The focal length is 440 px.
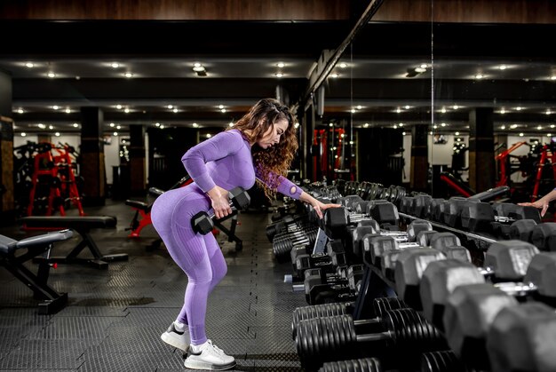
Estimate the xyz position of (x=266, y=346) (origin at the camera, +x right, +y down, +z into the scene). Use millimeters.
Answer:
(-61, 813, 2248)

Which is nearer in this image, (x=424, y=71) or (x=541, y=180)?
(x=541, y=180)

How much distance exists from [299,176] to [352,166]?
3639mm

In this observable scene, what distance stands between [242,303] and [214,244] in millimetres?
1098

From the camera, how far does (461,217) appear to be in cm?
187

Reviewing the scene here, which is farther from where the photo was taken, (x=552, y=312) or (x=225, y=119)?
(x=225, y=119)

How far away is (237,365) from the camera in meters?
2.02

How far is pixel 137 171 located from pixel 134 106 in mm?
4748

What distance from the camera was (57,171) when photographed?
7.85m

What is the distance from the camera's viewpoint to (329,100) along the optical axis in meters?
8.86

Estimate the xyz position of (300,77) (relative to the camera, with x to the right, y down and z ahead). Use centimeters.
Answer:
(44, -211, 865)

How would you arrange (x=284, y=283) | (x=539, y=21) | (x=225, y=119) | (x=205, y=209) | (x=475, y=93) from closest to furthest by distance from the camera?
(x=205, y=209) → (x=284, y=283) → (x=539, y=21) → (x=475, y=93) → (x=225, y=119)

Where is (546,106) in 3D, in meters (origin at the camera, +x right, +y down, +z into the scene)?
(2.88, -0.86, 4.77)

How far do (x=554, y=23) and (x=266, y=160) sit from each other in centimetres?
314

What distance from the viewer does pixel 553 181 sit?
452cm

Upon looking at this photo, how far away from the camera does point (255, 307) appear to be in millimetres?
2916

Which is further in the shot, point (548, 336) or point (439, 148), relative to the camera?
point (439, 148)

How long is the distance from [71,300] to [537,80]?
15.1 feet

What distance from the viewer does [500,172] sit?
6.66m

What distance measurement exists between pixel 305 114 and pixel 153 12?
205 inches

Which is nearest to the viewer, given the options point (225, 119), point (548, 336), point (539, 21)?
point (548, 336)

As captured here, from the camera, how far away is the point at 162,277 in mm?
3826

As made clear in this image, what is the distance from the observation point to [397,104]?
10.4 meters
